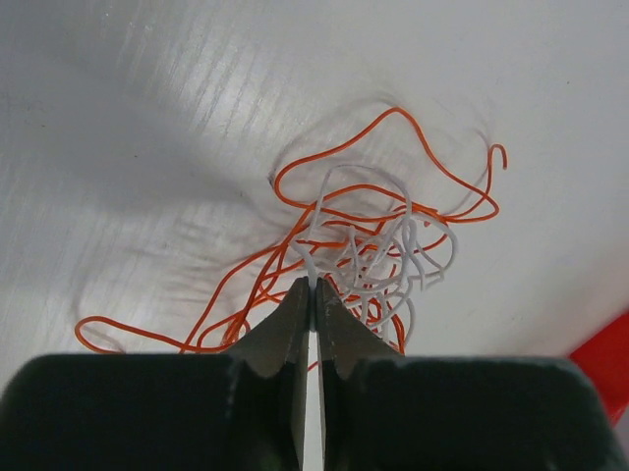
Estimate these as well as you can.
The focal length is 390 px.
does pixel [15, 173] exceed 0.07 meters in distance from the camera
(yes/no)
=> Yes
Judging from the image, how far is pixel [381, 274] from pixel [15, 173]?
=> 0.17 meters
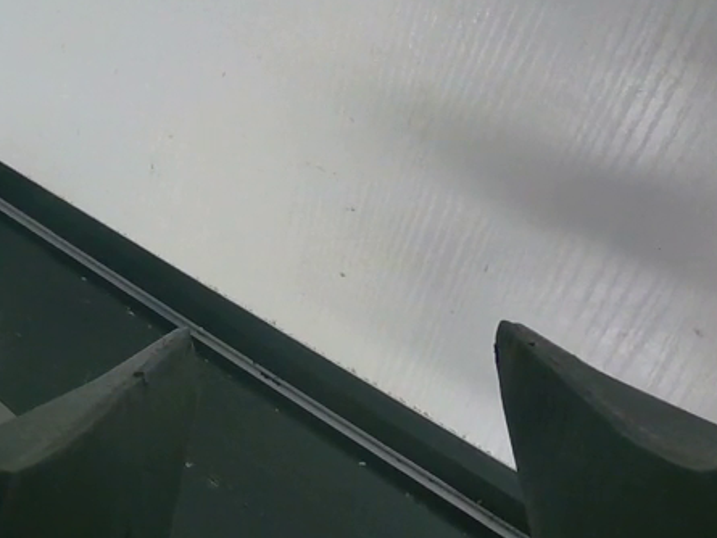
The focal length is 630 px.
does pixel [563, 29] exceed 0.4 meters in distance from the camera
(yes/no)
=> No
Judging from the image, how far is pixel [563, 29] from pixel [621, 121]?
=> 0.04 meters
